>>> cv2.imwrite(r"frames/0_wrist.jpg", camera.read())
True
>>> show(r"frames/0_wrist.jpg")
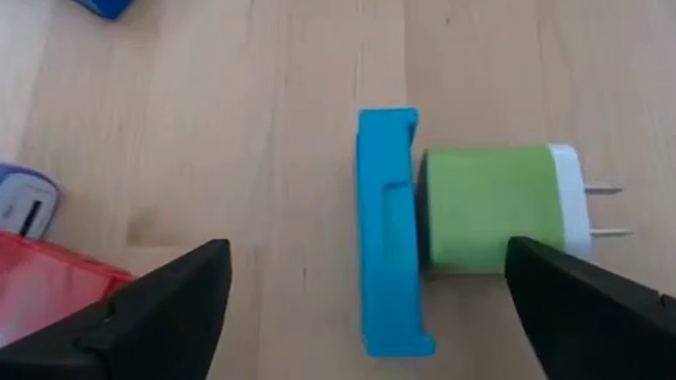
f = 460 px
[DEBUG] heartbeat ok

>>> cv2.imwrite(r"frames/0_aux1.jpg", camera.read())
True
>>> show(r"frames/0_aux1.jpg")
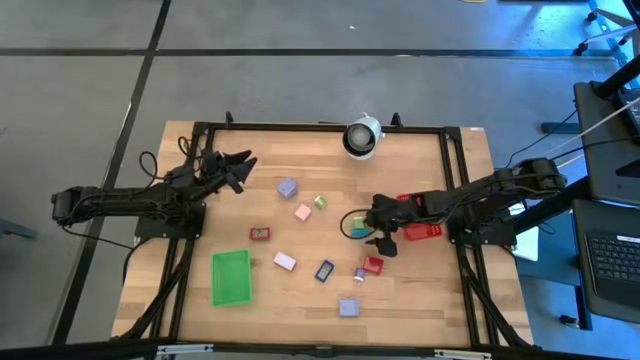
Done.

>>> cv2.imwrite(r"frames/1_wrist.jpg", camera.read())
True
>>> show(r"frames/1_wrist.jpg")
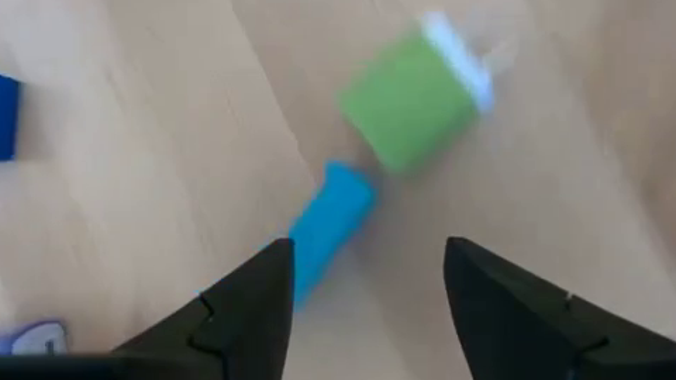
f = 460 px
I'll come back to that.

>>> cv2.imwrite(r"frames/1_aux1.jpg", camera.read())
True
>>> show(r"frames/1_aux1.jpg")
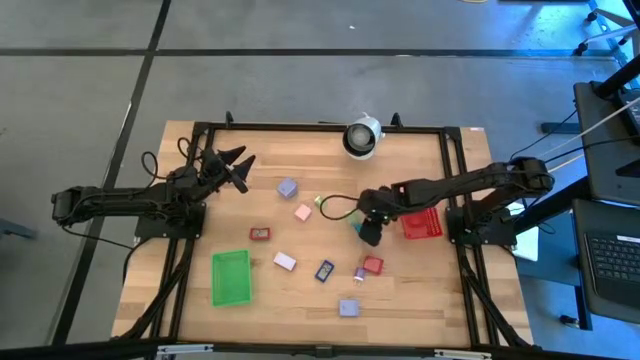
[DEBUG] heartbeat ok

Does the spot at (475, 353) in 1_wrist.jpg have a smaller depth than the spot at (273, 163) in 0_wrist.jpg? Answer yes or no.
Yes.
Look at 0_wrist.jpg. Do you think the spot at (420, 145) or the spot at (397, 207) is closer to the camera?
spot at (397, 207)
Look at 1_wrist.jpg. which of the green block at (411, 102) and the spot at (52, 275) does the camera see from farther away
spot at (52, 275)
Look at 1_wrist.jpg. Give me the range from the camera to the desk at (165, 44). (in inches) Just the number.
6.9
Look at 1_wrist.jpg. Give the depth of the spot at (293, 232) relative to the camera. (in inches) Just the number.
5.8
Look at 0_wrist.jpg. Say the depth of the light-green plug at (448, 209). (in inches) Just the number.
4.7
